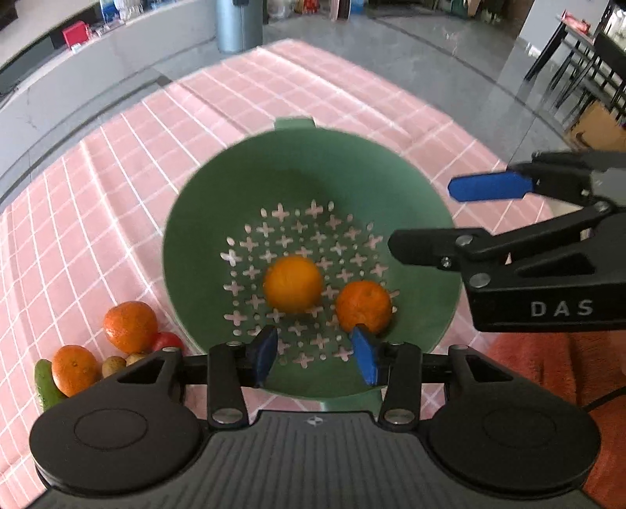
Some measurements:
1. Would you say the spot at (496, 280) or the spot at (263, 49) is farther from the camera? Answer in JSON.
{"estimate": "spot at (263, 49)"}
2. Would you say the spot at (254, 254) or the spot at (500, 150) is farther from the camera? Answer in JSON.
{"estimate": "spot at (500, 150)"}
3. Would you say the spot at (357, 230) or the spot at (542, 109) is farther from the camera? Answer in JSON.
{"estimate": "spot at (542, 109)"}
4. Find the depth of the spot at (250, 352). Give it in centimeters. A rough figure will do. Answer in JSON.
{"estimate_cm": 11}
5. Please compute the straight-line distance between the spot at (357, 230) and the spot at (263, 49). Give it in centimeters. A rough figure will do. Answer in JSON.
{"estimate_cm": 41}
